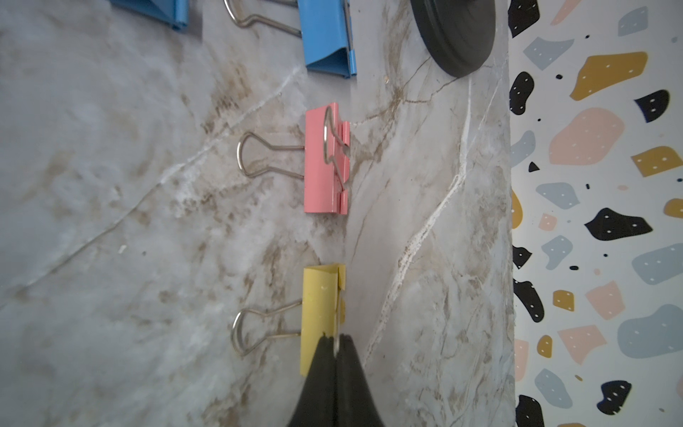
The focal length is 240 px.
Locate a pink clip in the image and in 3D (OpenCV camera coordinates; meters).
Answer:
[325,159], at (-0.005, -0.024, 0.117)

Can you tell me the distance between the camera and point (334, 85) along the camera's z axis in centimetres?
14.3

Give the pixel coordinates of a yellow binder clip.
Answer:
(319, 318)

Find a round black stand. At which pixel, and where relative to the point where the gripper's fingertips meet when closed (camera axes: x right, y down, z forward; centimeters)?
[455,33], offset (9.3, -18.2, 9.4)

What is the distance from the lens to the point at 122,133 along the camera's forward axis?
88mm

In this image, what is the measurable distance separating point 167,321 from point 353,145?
0.408 ft

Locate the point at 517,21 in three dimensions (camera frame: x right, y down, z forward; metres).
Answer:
(0.238, -0.233, 0.314)

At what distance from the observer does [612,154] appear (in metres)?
0.253

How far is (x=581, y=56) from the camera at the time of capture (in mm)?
269

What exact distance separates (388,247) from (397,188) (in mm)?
40

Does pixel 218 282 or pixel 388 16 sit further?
pixel 388 16

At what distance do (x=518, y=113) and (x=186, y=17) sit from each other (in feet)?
1.239

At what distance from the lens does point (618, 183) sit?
250 millimetres

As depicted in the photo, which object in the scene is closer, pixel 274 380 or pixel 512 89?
pixel 274 380

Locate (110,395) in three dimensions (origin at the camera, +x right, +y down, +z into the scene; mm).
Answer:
(-81, 62, 86)

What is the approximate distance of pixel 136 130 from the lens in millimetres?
91

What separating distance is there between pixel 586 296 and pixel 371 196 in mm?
302

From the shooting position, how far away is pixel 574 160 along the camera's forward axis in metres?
0.277

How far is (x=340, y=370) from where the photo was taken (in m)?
0.075

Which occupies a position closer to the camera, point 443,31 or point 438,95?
point 443,31
